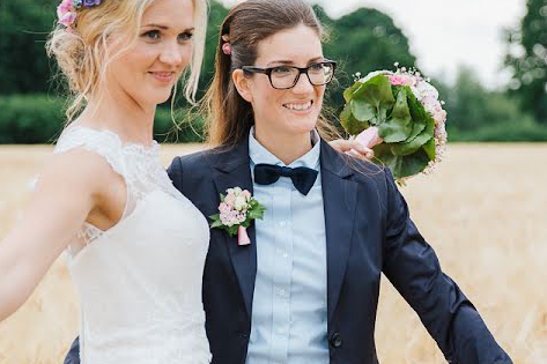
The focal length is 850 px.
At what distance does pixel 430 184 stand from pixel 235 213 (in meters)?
10.6

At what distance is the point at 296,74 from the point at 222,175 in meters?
0.35

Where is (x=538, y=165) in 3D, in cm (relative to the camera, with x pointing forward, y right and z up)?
(1821, 571, 35)

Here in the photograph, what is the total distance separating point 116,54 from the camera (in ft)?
6.63

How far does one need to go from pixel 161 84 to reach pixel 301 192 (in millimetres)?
524

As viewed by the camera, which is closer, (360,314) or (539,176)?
(360,314)

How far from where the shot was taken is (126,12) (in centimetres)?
204

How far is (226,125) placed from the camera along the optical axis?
103 inches

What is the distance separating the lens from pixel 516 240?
6.68 metres

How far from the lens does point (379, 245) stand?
93.4 inches

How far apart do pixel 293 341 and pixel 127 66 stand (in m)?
0.84

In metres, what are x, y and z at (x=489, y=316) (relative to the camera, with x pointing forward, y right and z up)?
(4.04, 1.04, -0.65)

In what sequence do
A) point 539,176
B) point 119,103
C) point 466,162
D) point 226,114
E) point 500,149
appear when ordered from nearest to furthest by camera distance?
1. point 119,103
2. point 226,114
3. point 539,176
4. point 466,162
5. point 500,149

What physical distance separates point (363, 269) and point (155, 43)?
810mm

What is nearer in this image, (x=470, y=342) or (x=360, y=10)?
(x=470, y=342)

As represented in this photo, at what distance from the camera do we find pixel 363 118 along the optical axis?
277 cm

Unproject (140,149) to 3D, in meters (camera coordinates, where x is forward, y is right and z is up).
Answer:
(2.03, -0.31, 0.08)

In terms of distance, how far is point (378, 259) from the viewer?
2.36m

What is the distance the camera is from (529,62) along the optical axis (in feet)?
147

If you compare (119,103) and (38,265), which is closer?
(38,265)

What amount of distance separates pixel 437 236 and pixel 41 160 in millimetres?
13944

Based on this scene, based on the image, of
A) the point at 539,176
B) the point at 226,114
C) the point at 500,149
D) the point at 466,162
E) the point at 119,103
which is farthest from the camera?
the point at 500,149

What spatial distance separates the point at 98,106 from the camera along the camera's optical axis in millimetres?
2059
